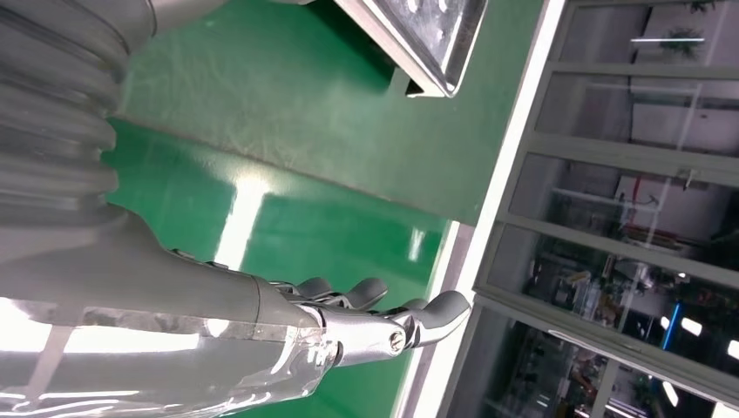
Checking: how far is the bright green belt at (262, 227) from my camera right now (centimeters)? Digits only.

39

Okay, pixel (354, 108) versus the steel pan at (427, 36): which one's closer to the camera?

steel pan at (427, 36)

What is the depth separation between pixel (213, 189) and pixel (633, 23), the farther of the two (centimeters)? Digits only.

213

Work out how far pixel (643, 192) is from the camera's viewpoint. I need it in centimeters. Digits only.

228

Pixel (620, 43) is how far from the camera (centimeters)? Digits only.

249

What's the range from the camera to pixel (552, 226) (centimeters)? Digits only.

249

What is the distance between the camera and pixel (591, 185) (centimeters)? Digits only.

244

Could you tell me how far apart pixel (591, 185) and pixel (213, 189) really are (centimeters)? Digits only.

265

